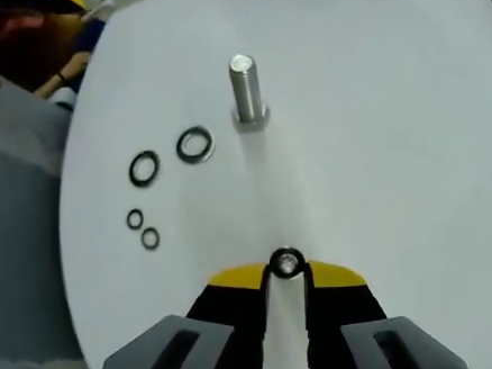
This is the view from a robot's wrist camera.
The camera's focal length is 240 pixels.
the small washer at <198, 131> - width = 33 millimetres
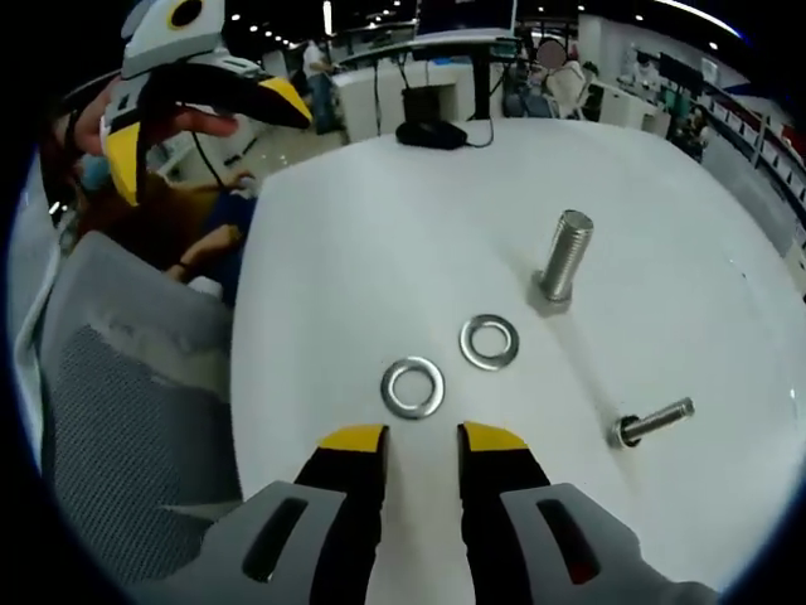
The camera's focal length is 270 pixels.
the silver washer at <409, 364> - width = 35 millimetres
